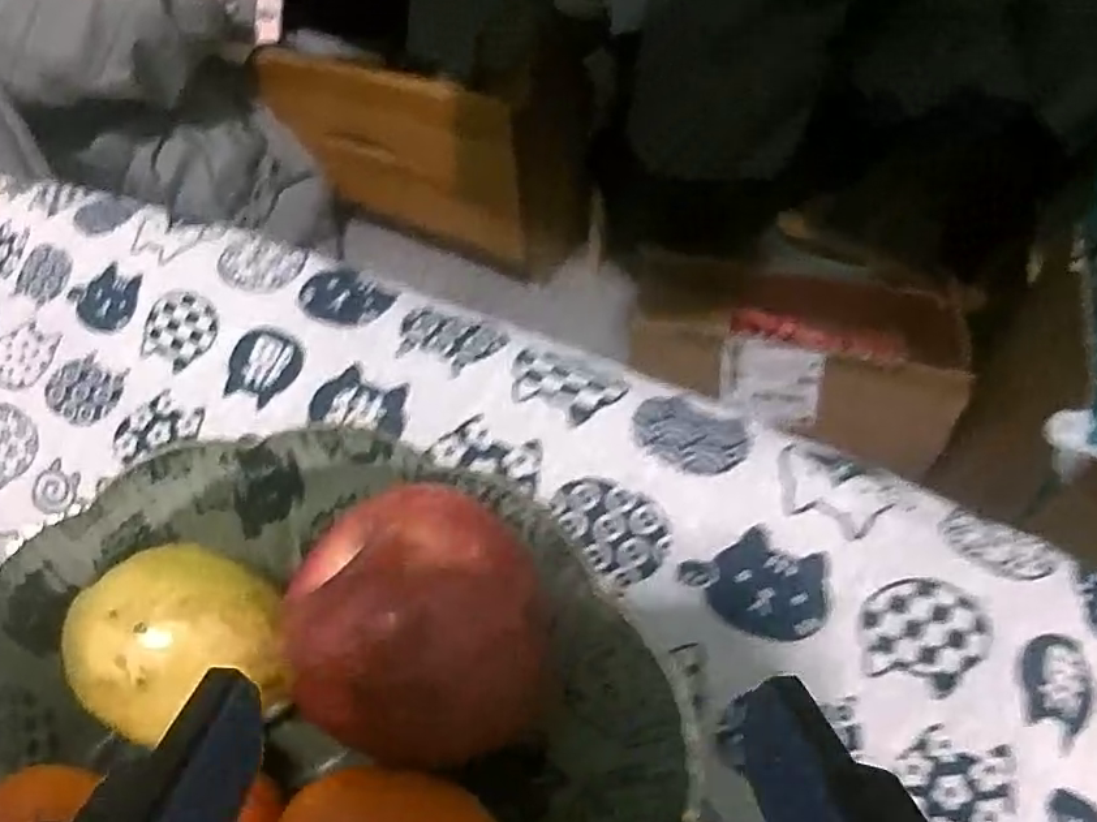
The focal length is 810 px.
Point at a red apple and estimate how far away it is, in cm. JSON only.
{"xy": [420, 601], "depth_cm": 18.1}
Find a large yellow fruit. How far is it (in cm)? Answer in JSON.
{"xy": [175, 612], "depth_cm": 20.6}
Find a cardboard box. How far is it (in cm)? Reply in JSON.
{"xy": [861, 365], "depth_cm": 54.2}
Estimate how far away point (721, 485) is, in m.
0.253
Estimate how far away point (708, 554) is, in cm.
24.8
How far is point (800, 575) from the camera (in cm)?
23.8
